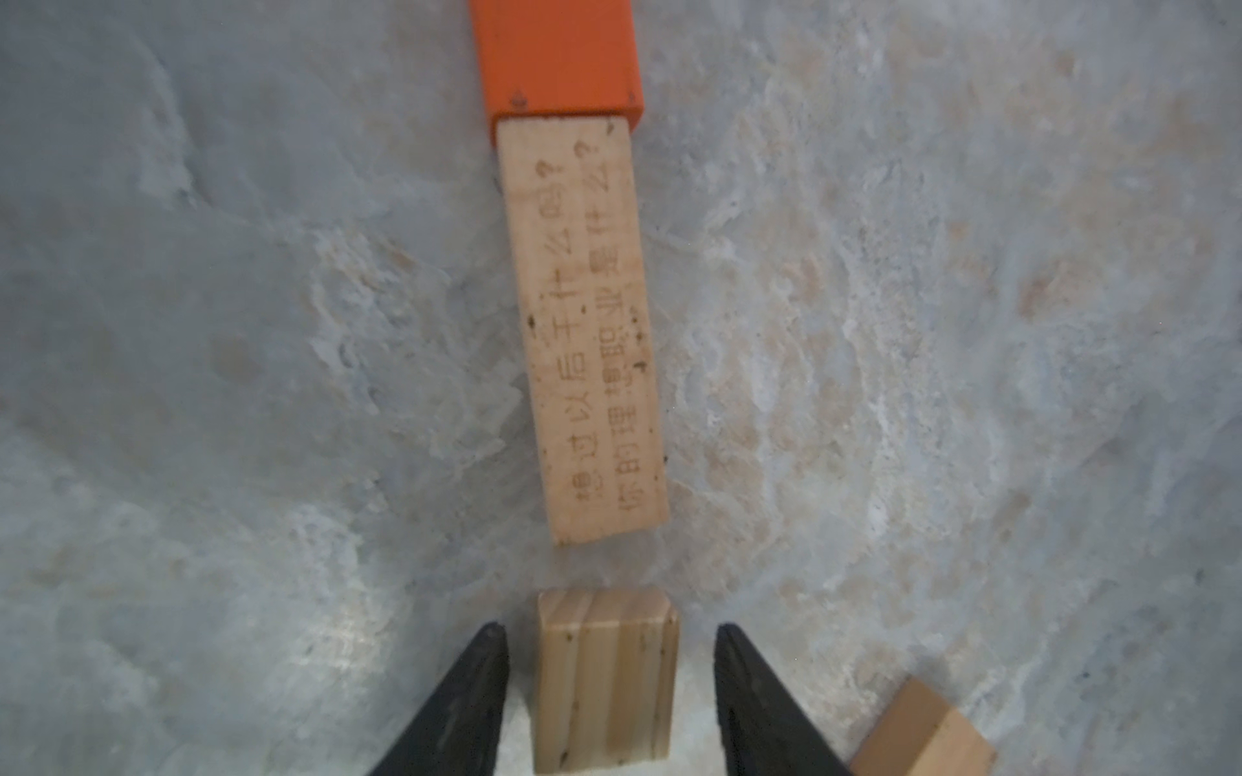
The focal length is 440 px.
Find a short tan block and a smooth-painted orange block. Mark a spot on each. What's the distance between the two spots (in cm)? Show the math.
Short tan block: at (605, 685), depth ≈ 9.0 cm
Smooth-painted orange block: at (554, 53), depth ≈ 7.7 cm
Difference across the image ≈ 11.4 cm
Depth difference = 9.0 - 7.7 = 1.3 cm
Distance = sqrt(difference across the image^2 + depth difference^2) = sqrt(11.4^2 + 1.3^2) = 11.5 cm
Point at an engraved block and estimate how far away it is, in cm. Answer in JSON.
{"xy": [584, 329], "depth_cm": 8.3}
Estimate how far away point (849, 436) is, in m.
0.117
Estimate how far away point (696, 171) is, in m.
0.101
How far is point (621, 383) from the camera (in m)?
0.086
